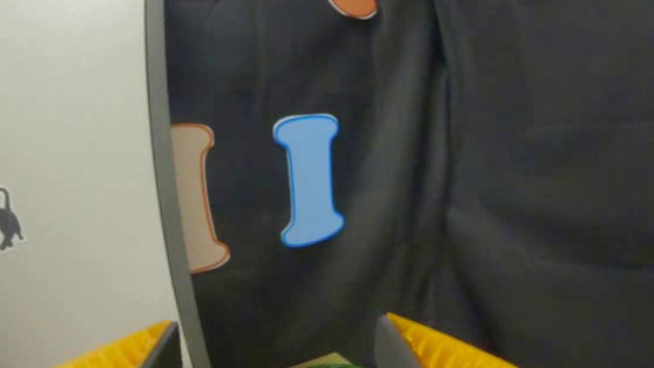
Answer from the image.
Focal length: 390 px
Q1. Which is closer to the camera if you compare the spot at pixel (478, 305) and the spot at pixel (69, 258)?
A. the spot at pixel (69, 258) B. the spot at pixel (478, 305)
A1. A

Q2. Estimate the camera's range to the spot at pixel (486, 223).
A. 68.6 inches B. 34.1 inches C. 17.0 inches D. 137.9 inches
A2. B

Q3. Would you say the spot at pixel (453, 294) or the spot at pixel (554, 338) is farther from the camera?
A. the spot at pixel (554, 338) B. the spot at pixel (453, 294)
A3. B

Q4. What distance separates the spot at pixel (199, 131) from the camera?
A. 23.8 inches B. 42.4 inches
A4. A

